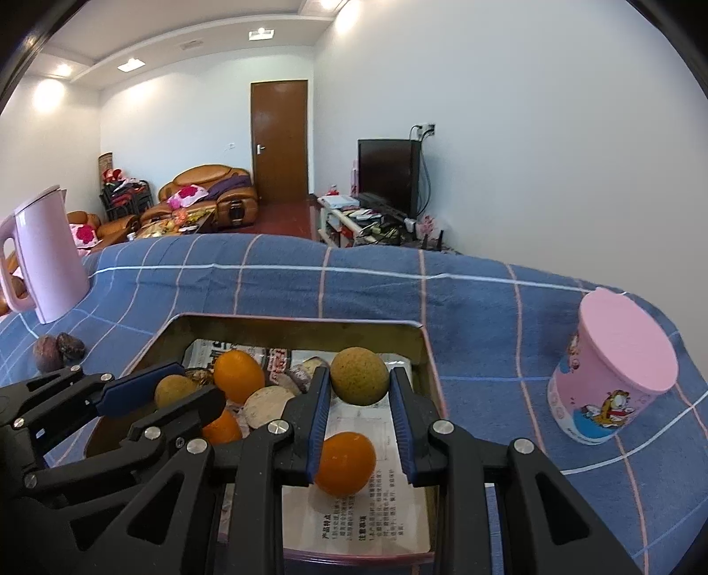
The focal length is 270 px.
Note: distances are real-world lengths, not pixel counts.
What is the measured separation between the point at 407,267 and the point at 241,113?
435.6 centimetres

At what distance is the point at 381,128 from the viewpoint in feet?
5.720

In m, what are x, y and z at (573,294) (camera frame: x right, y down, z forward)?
(0.217, -0.010, 0.209)

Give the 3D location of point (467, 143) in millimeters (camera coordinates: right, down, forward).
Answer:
(525, -769, 1051)

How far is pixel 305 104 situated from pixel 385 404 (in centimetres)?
454.4

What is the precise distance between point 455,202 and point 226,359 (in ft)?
4.417

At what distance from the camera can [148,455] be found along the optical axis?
0.061 m

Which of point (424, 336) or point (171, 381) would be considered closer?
point (171, 381)

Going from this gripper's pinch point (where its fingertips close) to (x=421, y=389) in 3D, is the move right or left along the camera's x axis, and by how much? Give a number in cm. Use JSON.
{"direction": "right", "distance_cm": 4.5}

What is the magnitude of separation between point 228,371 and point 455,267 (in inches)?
8.12

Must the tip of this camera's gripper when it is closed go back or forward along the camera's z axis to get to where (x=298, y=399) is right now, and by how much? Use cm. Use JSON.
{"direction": "back", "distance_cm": 3.0}

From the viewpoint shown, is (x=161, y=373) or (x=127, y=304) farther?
(x=127, y=304)

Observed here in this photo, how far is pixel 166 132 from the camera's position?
8.800 ft

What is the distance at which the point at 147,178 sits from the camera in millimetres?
2895

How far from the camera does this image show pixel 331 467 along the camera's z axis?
11.5cm

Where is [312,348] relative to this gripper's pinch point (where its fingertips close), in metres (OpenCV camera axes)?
(-0.036, -0.002, 0.081)

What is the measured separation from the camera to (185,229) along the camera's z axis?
1600 millimetres

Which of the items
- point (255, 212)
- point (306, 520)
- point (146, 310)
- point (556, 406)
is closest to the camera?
point (306, 520)

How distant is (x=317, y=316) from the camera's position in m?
0.238

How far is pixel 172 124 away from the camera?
2668 mm

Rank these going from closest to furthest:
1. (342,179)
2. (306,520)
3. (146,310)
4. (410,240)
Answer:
(306,520), (146,310), (410,240), (342,179)

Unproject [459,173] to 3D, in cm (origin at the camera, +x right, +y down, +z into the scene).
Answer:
(50.5, -64.7, 116.3)

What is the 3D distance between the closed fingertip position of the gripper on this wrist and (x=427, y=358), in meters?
0.057

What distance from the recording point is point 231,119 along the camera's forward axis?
119.34 inches

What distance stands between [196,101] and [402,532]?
470.2cm

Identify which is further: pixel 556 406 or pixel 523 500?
pixel 556 406

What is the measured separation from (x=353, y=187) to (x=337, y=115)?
46.41 inches
